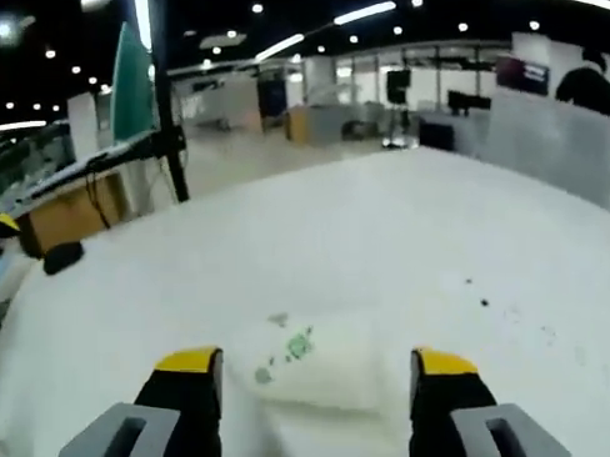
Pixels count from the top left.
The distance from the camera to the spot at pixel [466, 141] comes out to 329.5cm.
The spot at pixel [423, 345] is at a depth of 17.6cm.
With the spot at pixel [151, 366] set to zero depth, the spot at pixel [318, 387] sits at -5.3cm.
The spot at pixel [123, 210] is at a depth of 162.5cm.
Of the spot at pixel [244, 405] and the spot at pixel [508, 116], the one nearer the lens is the spot at pixel [244, 405].
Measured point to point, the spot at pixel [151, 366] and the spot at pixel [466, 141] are 428.0cm apart.
